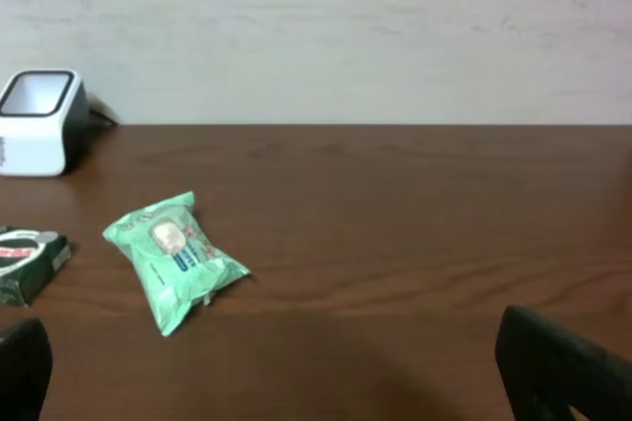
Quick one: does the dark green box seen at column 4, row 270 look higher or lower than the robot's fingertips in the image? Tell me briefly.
In the image, the dark green box seen at column 4, row 270 appears higher than the robot's fingertips.
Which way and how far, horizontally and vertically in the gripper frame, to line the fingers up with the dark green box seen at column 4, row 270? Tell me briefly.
Move 0.19 m to the left and 0.11 m down.
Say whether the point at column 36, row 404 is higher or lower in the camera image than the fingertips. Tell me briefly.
The point at column 36, row 404 is lower in the camera image.
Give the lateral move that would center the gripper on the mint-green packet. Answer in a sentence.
Seen from the wrist camera, the mint-green packet is offset from the fingertips by 0.06 m to the left.
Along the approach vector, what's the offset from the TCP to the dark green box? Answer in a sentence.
Moving straight along its axis, the tool tip reaches the level of the dark green box after 0.19 m.
